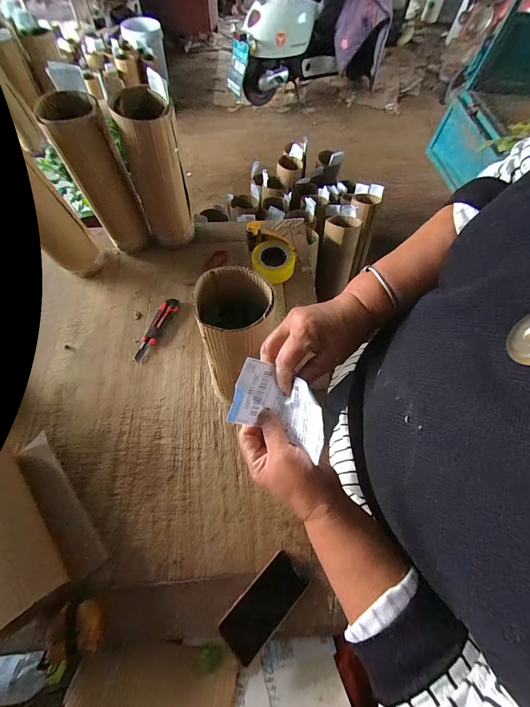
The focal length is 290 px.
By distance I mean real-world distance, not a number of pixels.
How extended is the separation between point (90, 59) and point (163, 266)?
171.0cm

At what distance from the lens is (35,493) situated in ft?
1.799

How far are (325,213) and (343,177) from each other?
1.401 m

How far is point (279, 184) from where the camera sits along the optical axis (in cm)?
129.5

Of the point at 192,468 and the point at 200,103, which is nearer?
the point at 192,468

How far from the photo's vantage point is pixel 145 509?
1.863 feet

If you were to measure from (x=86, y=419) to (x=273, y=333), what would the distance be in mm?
541

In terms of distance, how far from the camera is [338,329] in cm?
28.5

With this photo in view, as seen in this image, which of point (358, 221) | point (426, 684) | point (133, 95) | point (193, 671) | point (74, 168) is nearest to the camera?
point (426, 684)

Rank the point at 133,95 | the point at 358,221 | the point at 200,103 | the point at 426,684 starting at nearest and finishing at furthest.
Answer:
the point at 426,684 < the point at 133,95 < the point at 358,221 < the point at 200,103

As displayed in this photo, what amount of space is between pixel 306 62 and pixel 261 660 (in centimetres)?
306.8

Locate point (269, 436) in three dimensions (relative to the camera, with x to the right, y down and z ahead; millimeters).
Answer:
(4, 87, 301)

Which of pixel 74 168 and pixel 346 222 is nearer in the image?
pixel 74 168

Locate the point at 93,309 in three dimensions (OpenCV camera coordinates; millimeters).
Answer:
(-441, -113, 741)

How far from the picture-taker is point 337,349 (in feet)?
0.966

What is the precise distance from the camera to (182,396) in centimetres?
65.8

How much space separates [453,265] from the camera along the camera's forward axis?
0.799 ft

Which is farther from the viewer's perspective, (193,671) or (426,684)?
(193,671)

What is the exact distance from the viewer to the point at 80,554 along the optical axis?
518 mm

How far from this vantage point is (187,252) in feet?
2.684

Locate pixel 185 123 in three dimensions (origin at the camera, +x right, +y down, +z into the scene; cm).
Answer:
(-54.5, -157.2, 196.7)

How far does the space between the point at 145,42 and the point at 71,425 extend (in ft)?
7.584

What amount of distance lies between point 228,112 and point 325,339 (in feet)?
8.402
